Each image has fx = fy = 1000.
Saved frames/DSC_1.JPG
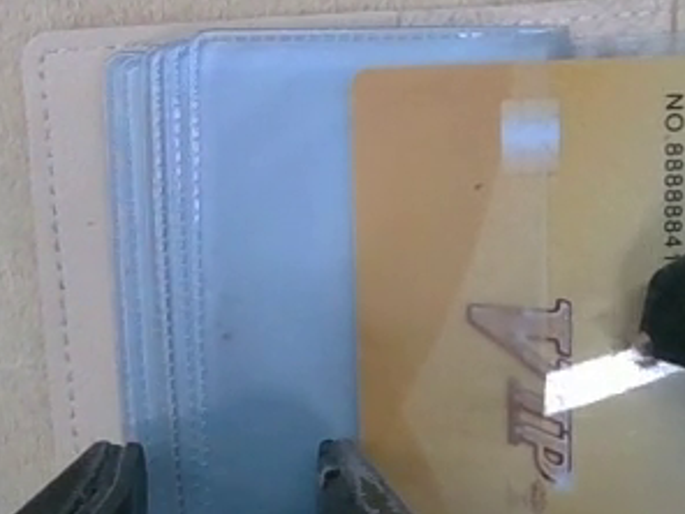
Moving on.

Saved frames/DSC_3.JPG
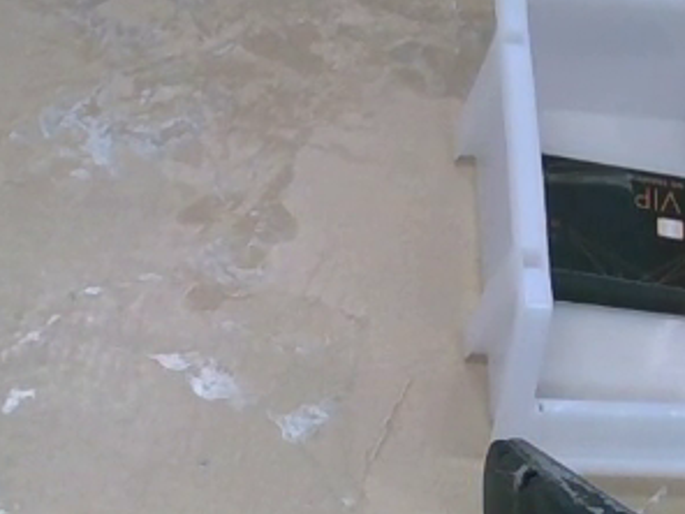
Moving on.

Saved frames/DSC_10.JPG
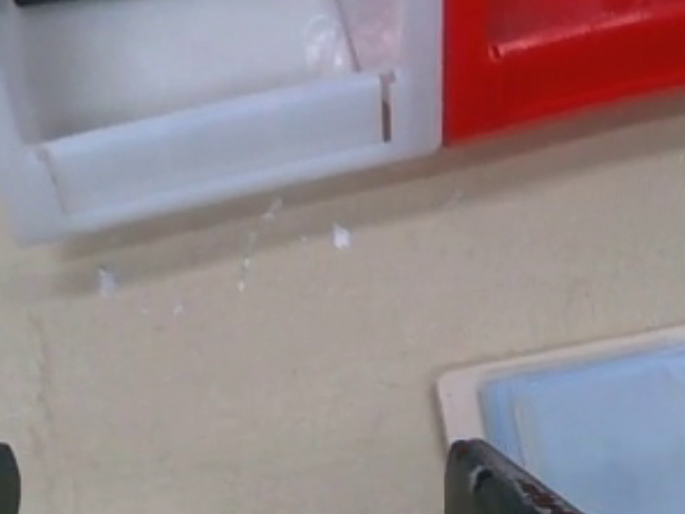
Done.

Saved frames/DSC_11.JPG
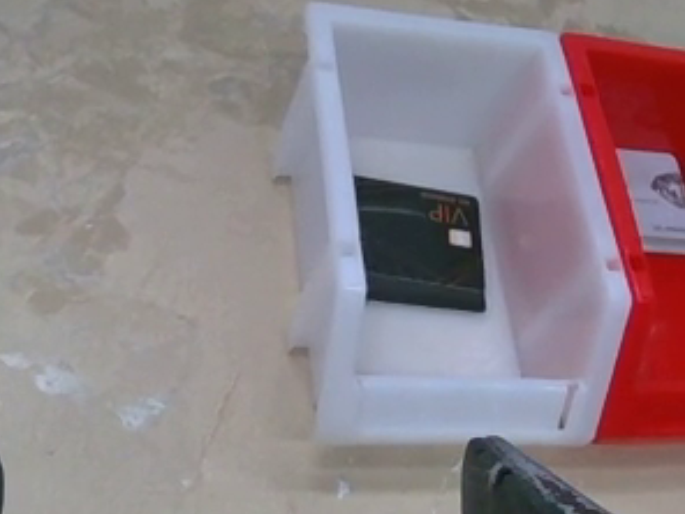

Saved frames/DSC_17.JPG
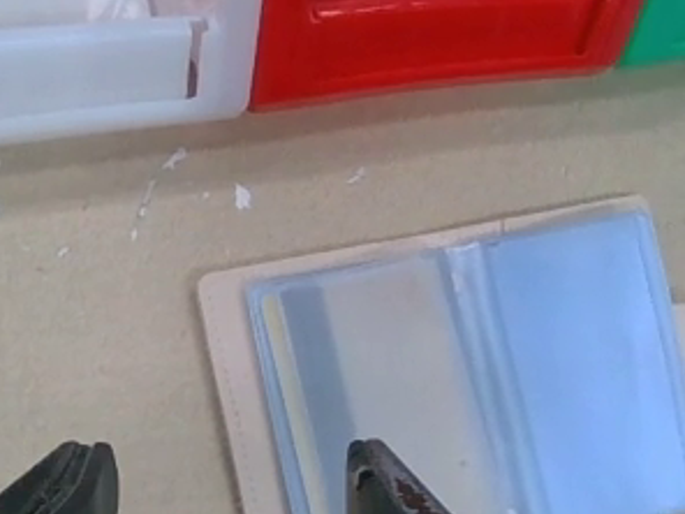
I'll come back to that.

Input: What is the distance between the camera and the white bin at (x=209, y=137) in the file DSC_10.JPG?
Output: 25.7 cm
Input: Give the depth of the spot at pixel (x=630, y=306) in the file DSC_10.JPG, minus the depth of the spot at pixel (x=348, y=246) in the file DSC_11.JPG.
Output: -5.9 cm
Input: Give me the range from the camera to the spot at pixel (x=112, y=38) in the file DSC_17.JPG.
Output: 22.8 cm
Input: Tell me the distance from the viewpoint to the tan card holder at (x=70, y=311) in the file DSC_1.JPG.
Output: 15.8 cm
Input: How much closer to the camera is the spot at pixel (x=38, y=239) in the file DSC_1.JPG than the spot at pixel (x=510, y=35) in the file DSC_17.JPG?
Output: 12.6 cm
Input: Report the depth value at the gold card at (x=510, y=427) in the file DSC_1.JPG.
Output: 15.2 cm
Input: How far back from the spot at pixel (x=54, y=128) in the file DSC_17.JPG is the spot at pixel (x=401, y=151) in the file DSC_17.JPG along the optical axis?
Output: 7.3 cm
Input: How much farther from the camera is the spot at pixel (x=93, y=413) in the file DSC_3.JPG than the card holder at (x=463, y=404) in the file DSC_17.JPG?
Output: 6.5 cm
